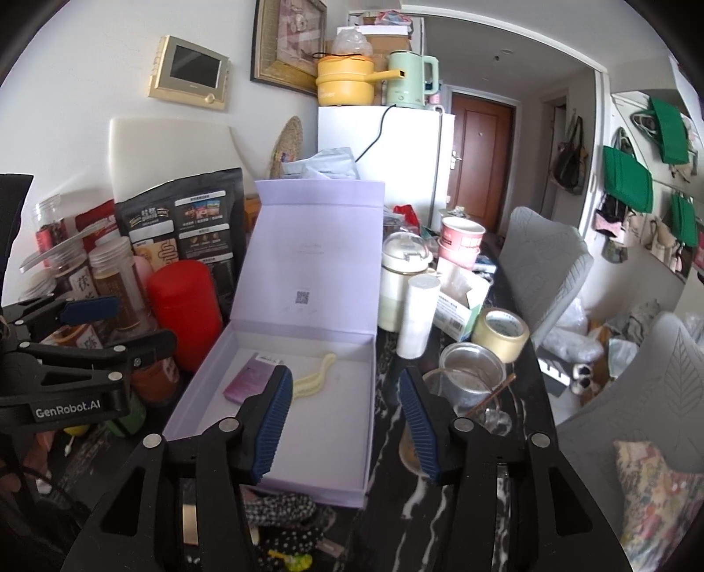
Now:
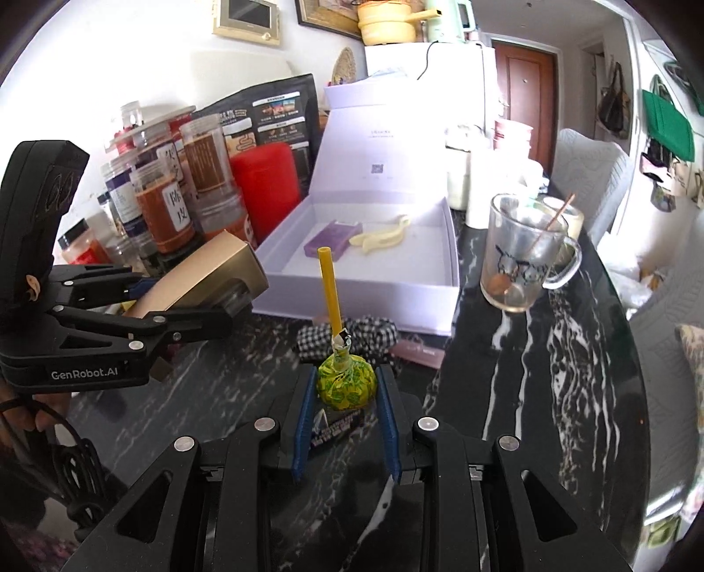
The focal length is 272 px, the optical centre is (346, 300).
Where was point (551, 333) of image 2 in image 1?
hidden
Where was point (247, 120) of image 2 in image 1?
[169, 222]
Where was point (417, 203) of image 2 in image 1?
[342, 342]
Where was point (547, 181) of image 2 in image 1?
[494, 269]
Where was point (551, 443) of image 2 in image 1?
out of view
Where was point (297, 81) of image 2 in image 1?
[224, 177]
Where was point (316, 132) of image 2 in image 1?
[242, 240]
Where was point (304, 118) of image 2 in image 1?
[228, 225]
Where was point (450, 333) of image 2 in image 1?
[361, 505]
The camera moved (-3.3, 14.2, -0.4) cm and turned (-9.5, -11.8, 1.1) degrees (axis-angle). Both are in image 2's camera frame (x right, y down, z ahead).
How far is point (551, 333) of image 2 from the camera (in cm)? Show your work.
In image 1: hidden, so can't triangulate
Estimated depth ≈ 23.0 cm
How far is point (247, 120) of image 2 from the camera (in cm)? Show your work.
In image 1: (169, 222)
Lens distortion: too large to triangulate
Estimated depth ≈ 38.4 cm
